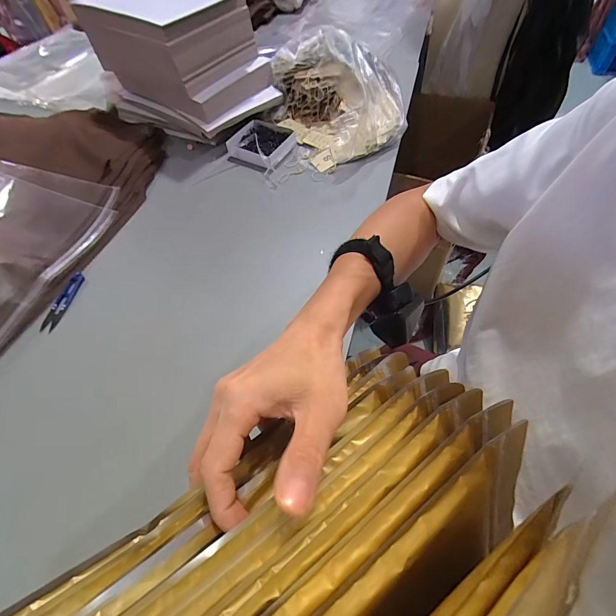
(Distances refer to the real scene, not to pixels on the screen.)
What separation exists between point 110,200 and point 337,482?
62.1 centimetres

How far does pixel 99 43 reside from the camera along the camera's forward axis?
2.264 ft

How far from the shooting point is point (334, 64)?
2.353 feet

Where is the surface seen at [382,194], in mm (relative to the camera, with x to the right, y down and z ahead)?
(135, -205, 640)

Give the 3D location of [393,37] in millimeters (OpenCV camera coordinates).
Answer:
(257, -810, 1063)

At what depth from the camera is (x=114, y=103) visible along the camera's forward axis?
0.804m

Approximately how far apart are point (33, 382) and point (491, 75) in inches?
52.56

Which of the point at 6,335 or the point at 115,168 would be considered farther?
the point at 115,168

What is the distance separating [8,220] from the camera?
0.581 meters

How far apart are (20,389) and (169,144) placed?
0.533 m

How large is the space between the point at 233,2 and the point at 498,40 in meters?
0.753

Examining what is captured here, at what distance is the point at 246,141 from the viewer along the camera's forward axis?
0.696m

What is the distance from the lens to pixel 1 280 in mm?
515

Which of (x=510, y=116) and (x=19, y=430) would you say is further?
(x=510, y=116)

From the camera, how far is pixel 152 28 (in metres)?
0.583

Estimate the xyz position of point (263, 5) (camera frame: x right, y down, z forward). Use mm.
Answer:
(-142, -970, 1135)

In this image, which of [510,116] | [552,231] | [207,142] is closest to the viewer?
[552,231]

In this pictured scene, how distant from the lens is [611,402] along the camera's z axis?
228 mm

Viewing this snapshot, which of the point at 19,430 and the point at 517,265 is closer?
the point at 517,265

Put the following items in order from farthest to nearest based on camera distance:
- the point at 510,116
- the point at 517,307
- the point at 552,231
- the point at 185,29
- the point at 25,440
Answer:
the point at 510,116 → the point at 185,29 → the point at 25,440 → the point at 517,307 → the point at 552,231

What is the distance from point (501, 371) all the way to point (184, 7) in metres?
1.131

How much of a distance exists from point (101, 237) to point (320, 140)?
1.488ft

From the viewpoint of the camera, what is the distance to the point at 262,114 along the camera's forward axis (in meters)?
0.751
